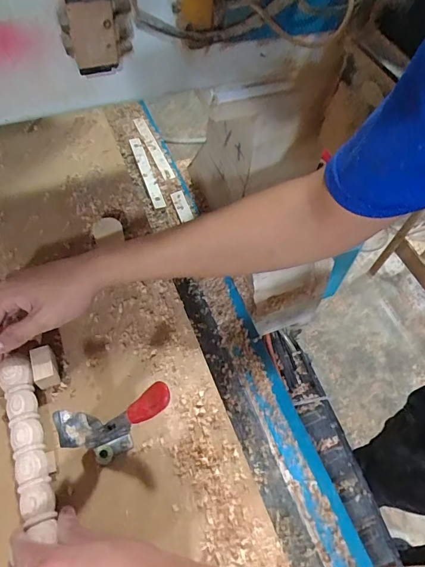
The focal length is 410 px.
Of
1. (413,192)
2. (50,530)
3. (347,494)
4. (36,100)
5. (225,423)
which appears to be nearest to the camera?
(413,192)

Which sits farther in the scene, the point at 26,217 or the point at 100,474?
the point at 26,217

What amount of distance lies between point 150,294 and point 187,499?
0.238 m

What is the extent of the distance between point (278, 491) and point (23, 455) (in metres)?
0.321

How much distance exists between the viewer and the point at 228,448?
0.427 m

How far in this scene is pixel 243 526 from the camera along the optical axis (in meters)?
0.390

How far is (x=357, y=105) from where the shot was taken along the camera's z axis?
0.450 m

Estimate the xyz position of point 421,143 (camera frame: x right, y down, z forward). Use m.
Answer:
(0.150, -0.100, 0.292)

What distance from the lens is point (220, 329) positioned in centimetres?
65.4

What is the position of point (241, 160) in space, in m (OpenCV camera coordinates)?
(0.042, -0.178, 0.589)

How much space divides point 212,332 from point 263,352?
0.281ft

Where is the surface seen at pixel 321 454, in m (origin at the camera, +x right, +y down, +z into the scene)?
(0.194, 0.304, 0.726)

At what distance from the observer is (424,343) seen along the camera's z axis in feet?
5.055

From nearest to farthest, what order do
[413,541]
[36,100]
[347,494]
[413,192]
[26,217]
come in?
[413,192] → [36,100] → [26,217] → [347,494] → [413,541]

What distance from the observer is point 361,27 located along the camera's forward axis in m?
0.422

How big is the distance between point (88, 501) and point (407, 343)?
144.5cm

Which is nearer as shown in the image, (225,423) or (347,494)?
(225,423)

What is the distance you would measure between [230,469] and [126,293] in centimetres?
24.0

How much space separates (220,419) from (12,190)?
473 millimetres

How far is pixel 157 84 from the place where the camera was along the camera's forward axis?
41.8 centimetres

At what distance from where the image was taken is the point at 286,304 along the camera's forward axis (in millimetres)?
714

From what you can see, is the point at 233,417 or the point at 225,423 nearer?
the point at 225,423

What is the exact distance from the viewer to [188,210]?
2.551ft
